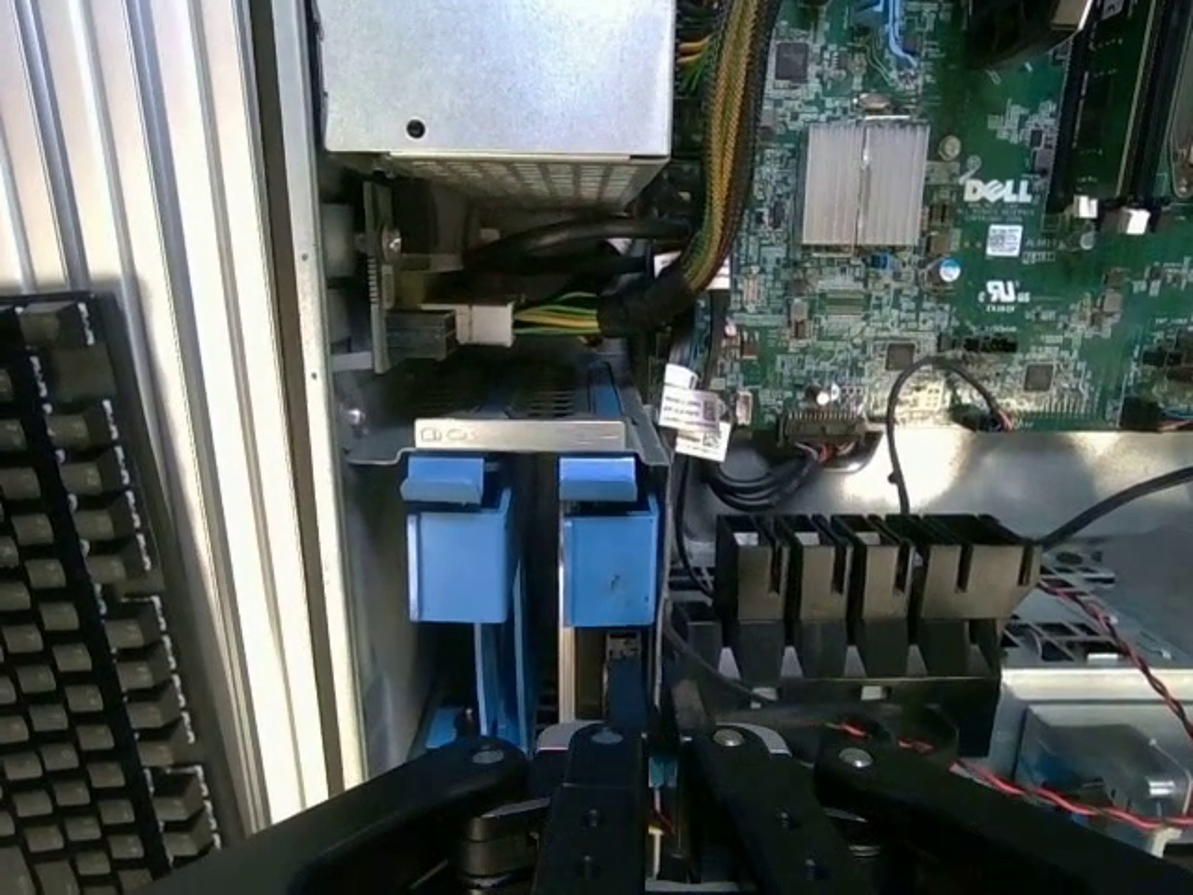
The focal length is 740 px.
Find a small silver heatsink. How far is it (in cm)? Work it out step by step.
Pixel: (862, 181)
Endpoints: (863, 244), (867, 119)
Size in pixels = √((867 − 863)² + (244 − 119)²) = 125 px
Real size ≈ 4.4 cm
Distance from the camera = focal length × real size / size in pixels = 740 × 4.4 / 125 = 26.0 cm
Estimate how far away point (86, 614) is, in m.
0.307
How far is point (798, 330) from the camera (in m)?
0.289
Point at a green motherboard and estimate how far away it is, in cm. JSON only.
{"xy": [934, 204], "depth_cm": 27.8}
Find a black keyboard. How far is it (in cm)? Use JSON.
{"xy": [86, 614], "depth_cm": 30.7}
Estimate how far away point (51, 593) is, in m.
0.302
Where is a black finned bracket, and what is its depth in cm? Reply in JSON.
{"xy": [865, 588], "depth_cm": 23.6}
